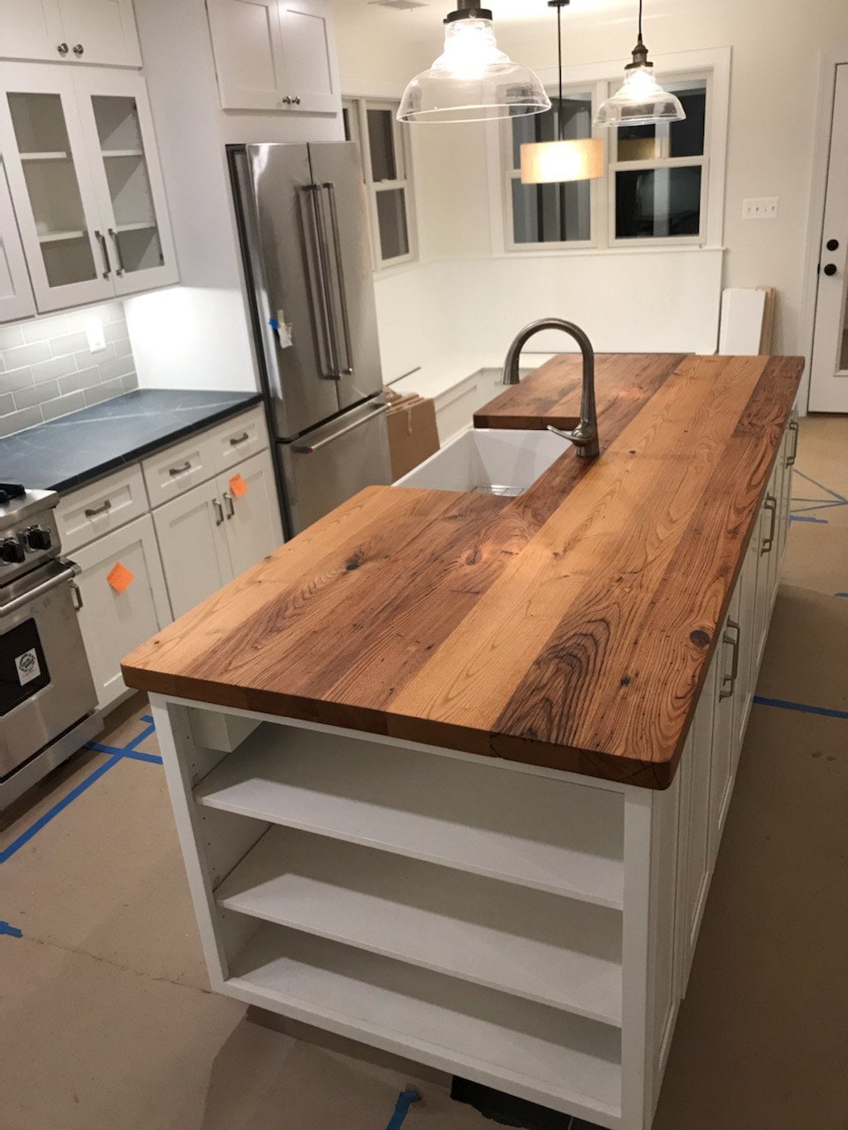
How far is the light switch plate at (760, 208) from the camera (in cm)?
558.6
